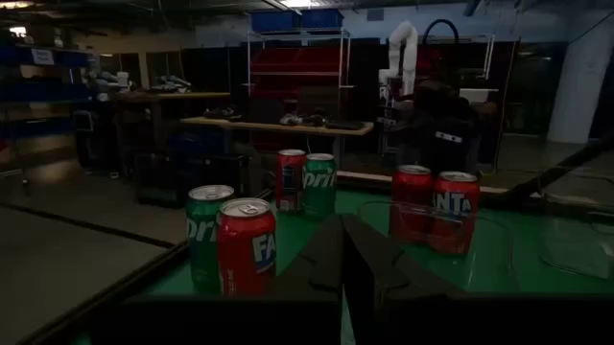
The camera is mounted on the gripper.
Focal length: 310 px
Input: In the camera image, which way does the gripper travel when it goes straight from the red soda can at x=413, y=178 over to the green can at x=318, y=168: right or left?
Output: left
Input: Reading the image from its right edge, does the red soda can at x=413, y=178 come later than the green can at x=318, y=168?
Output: no
